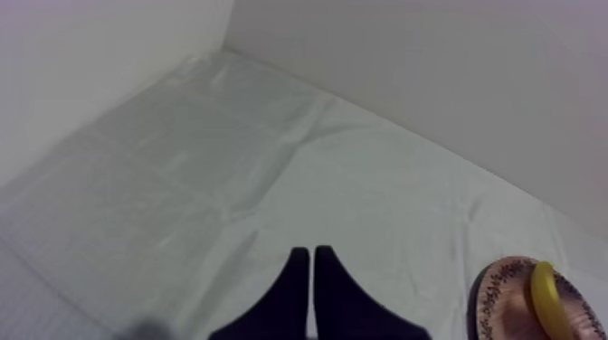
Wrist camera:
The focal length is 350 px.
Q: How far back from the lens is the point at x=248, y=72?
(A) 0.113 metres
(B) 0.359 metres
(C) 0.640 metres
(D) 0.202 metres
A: C
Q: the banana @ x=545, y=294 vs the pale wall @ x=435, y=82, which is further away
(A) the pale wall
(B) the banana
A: A
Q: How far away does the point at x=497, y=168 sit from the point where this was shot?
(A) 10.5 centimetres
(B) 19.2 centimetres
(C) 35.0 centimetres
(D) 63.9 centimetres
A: D
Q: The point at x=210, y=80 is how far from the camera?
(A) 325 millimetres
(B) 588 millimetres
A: B
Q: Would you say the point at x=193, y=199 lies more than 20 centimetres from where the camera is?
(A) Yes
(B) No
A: A
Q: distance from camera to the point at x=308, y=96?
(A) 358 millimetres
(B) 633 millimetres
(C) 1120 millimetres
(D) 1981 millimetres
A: B
